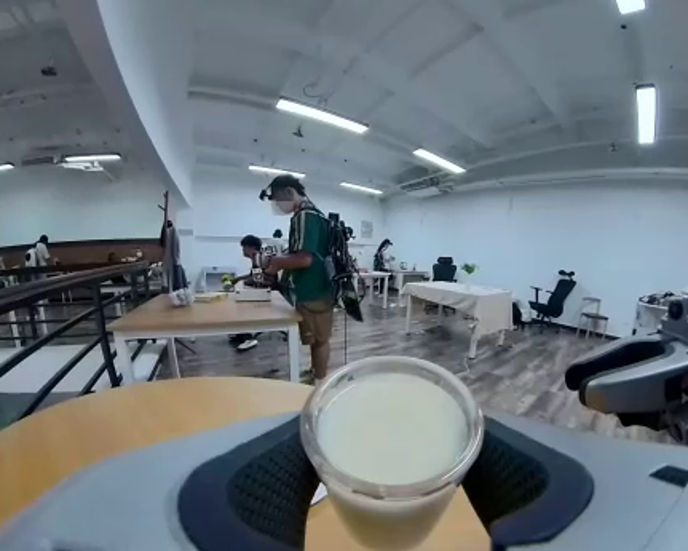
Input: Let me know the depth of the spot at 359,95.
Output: 3.37 m.
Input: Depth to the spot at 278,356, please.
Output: 2.56 m.
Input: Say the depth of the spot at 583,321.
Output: 2.92 m.
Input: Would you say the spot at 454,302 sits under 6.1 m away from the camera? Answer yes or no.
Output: Yes.
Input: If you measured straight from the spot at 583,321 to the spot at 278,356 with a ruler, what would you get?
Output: 4.91 m.
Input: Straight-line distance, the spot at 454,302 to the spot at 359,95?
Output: 3.45 m.
